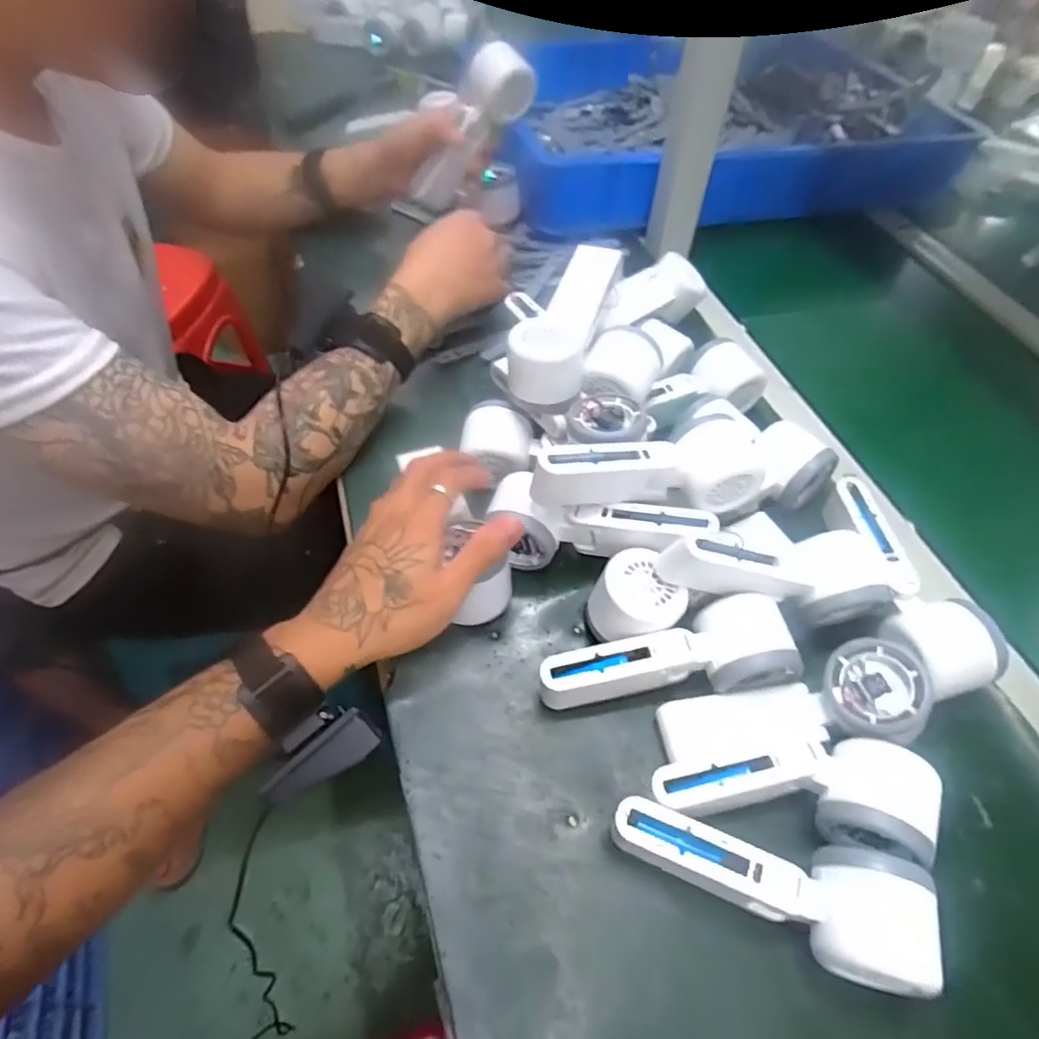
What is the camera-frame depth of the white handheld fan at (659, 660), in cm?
41.9
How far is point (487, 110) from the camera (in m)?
0.62
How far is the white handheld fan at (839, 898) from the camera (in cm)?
34.3
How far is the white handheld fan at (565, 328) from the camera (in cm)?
50.6
